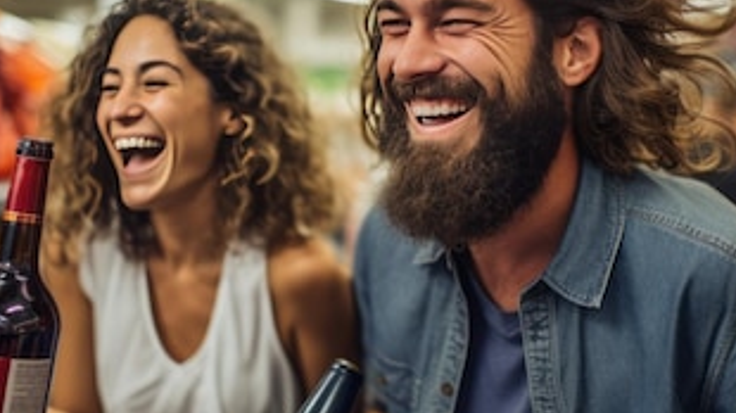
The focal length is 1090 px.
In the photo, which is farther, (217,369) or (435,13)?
(217,369)

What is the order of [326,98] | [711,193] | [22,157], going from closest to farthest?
[22,157] → [711,193] → [326,98]

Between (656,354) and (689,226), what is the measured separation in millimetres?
190

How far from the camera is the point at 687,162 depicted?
177 cm

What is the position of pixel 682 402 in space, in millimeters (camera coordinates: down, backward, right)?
(282, -1569, 452)

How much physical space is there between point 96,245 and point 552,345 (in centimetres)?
87

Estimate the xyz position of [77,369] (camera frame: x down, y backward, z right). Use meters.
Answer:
(0.30, -2.02, -0.55)

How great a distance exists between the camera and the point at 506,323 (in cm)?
168

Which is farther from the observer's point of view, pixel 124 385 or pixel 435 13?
pixel 124 385

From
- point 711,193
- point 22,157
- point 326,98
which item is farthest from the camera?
point 326,98

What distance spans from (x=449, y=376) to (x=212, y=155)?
54 centimetres

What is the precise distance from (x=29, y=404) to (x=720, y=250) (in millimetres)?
960

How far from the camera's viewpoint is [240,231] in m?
1.93

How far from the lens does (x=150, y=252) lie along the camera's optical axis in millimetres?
1967

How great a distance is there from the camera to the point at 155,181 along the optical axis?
1.72m

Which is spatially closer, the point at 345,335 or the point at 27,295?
the point at 27,295

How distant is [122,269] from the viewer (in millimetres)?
1966

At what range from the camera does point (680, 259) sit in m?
1.55

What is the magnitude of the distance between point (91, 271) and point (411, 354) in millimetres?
626

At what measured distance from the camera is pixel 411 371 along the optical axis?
1804mm

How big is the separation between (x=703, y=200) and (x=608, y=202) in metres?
0.15

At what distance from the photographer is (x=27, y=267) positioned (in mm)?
1443

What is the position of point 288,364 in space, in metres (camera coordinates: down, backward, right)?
(0.28, -1.93, -0.14)
